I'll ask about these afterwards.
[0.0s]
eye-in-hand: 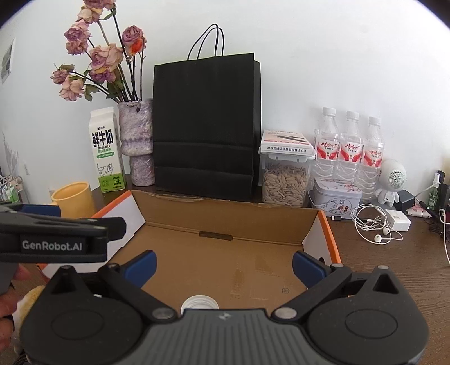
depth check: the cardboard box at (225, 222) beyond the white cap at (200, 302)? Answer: yes
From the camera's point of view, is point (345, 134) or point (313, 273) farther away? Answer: Point (345, 134) is further.
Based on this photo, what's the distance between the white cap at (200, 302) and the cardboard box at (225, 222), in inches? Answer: Roughly 5.9 inches in a straight line.
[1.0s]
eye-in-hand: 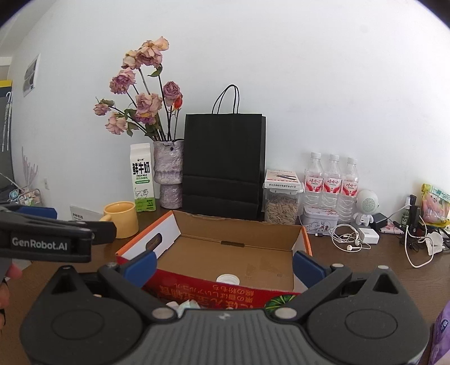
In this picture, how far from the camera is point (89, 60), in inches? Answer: 30.4 inches, roughly.
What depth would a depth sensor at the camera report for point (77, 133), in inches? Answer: I'd estimate 36.5 inches.
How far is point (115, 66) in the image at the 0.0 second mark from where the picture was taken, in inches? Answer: Somewhere near 13.9 inches.
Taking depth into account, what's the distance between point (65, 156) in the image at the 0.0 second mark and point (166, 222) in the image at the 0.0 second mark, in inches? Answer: Roughly 32.3 inches.
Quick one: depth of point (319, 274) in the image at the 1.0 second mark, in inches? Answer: Point (319, 274) in the image at the 1.0 second mark sits about 3.6 inches away.
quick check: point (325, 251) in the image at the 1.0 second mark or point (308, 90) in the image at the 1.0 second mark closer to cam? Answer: It looks like point (325, 251) in the image at the 1.0 second mark is nearer.
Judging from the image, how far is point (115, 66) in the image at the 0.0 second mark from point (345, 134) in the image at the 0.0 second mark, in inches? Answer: Estimated: 21.9 inches.
